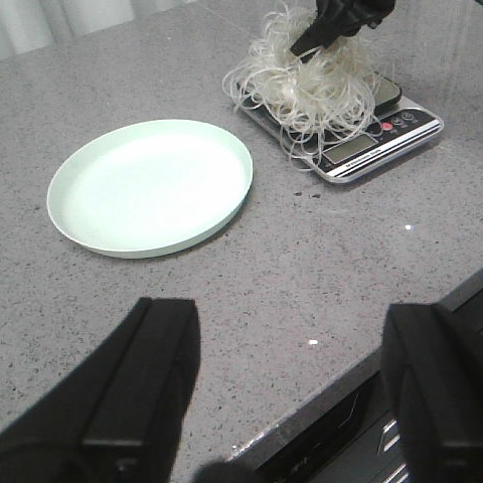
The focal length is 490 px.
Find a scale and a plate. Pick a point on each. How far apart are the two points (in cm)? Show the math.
Scale: at (407, 126), depth ≈ 49.2 cm
Plate: at (154, 186), depth ≈ 46.8 cm
Offset in the image plane ≈ 25.2 cm
Depth offset = 49.2 - 46.8 = 2.4 cm
Straight-line distance = sqrt(offset in the image plane^2 + depth offset^2) = sqrt(25.2^2 + 2.4^2) = 25.3 cm
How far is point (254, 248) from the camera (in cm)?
41.2
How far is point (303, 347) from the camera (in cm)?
34.5
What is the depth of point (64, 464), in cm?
6.6
